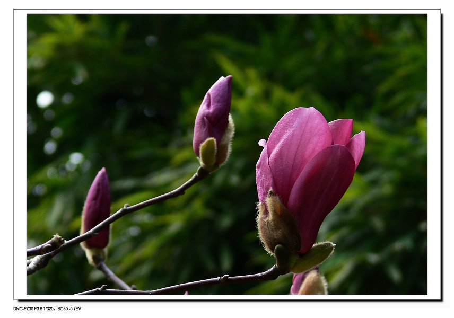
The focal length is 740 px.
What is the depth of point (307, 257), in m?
0.407
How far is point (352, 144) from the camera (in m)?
0.408
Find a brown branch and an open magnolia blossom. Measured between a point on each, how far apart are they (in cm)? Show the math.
Brown branch: at (195, 284), depth: about 41.2 cm
Open magnolia blossom: at (303, 176), depth: about 39.9 cm
Gap across the image: about 8.4 cm
Depth gap = 41.2 - 39.9 = 1.3 cm
Total distance = sqrt(gap across the image^2 + depth gap^2) = sqrt(8.4^2 + 1.3^2) = 8.5 cm
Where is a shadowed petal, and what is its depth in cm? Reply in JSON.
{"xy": [320, 190], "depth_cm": 40.3}
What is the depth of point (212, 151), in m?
0.432
